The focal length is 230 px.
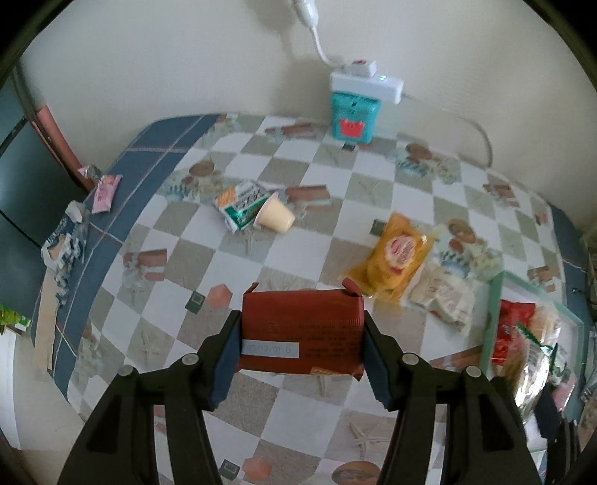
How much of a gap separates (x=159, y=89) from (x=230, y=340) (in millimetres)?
664

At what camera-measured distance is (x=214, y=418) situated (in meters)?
0.185

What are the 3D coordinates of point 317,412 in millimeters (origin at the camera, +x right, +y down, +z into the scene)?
(20, 153, 187)

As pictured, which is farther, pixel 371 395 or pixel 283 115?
pixel 283 115

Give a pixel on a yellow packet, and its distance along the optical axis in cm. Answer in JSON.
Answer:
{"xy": [396, 257], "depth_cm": 21.3}

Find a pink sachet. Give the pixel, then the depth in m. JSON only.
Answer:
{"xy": [106, 192], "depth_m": 0.329}

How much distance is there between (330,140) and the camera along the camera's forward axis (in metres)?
0.365

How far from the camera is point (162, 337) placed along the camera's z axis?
0.749 feet

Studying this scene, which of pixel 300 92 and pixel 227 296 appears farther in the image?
pixel 300 92

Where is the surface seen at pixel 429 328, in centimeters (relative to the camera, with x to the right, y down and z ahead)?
(14.6, 8.0, 21.5)

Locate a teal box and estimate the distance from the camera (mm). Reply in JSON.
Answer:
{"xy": [355, 119], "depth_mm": 314}

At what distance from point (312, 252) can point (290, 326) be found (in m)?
0.175

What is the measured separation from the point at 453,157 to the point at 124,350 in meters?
0.624

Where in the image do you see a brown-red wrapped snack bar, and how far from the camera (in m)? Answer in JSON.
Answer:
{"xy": [302, 328], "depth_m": 0.096}

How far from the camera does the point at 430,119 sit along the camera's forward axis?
317mm

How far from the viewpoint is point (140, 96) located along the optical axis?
16.76 inches

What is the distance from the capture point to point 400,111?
1.084ft

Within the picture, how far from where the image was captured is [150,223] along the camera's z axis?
1.011 feet

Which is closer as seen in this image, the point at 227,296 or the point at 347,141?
the point at 227,296

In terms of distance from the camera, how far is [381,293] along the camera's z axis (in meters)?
0.230

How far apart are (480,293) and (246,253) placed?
30.5 cm

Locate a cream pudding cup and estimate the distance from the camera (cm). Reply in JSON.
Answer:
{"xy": [274, 216], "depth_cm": 26.1}

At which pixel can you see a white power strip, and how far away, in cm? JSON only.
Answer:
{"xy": [368, 80], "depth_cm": 25.6}
